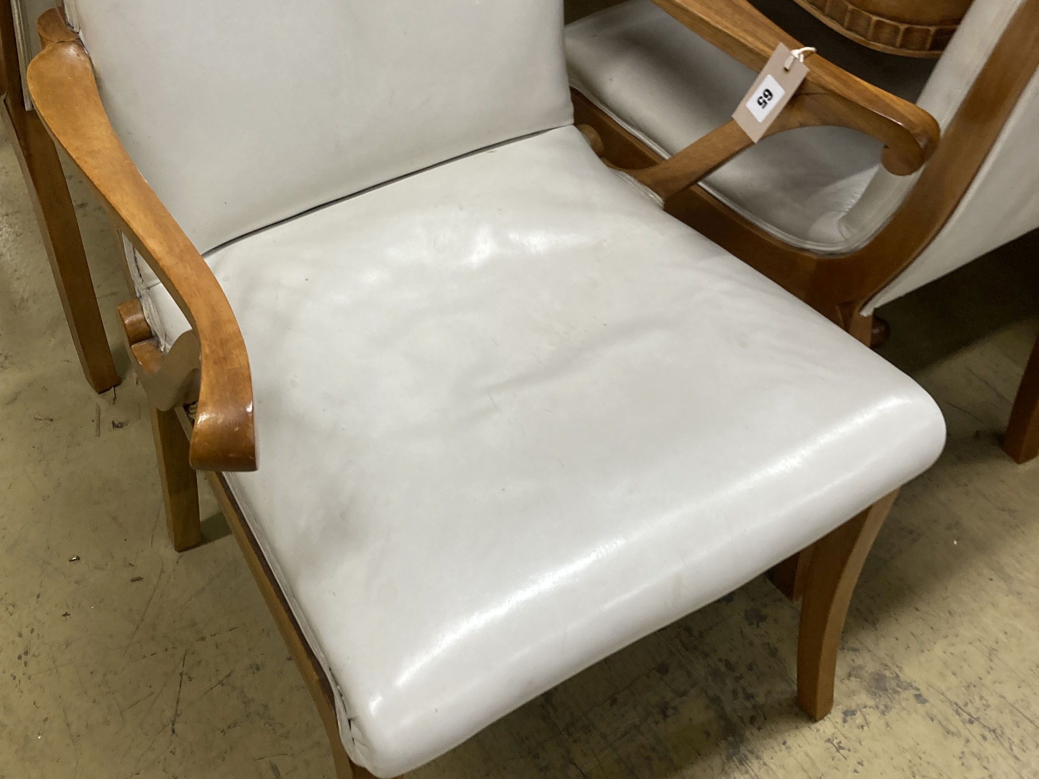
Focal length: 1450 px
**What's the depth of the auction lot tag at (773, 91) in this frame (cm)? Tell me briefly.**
Roughly 119.3 cm.

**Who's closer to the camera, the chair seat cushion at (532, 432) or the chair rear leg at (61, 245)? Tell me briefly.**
The chair seat cushion, it seems.

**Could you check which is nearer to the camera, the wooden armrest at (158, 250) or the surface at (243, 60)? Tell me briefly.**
The wooden armrest at (158, 250), I think.

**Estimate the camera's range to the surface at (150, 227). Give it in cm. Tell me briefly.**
I'd say 101.0 cm.

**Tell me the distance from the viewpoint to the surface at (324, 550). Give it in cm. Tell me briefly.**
Looks like 103.2 cm.

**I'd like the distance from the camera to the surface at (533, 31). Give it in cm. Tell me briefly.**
Looks like 132.7 cm.

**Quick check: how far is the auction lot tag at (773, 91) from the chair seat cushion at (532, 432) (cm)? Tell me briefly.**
It comes to 35.2 cm.

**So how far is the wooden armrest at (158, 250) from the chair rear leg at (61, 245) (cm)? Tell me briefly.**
Estimated: 57.8 cm.

